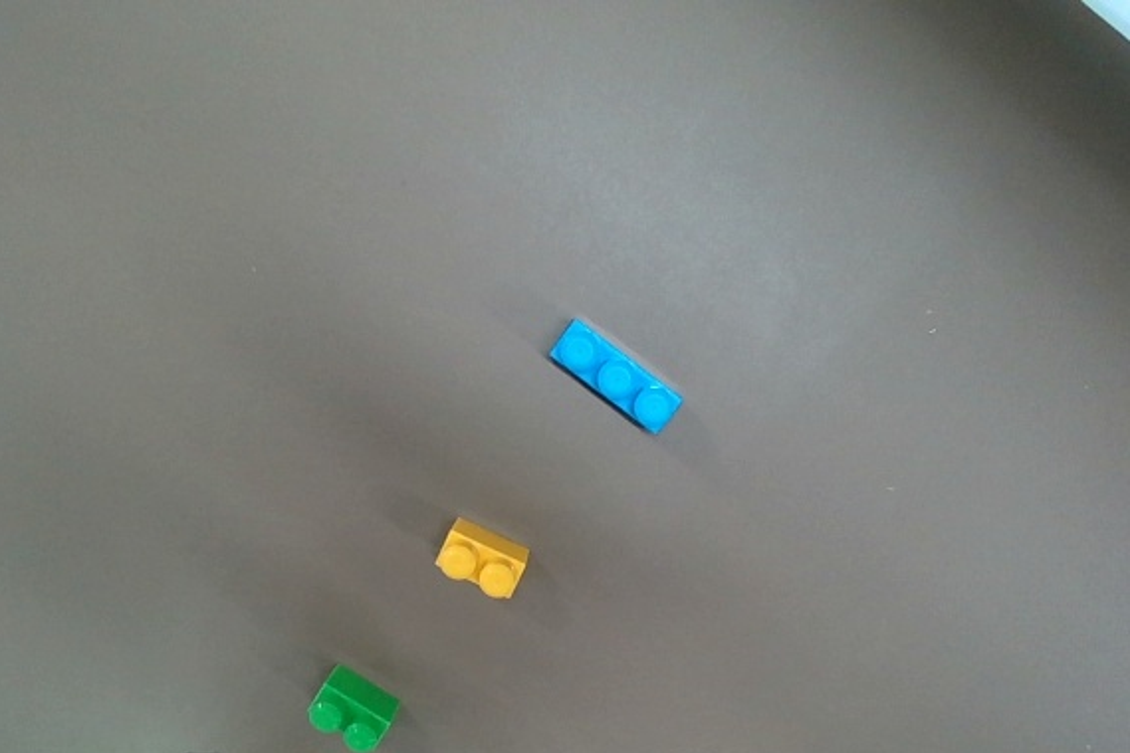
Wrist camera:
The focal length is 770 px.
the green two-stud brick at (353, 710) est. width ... 2.6 in
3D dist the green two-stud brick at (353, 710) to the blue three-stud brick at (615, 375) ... 13.1 in
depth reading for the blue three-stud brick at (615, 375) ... 20.6 in
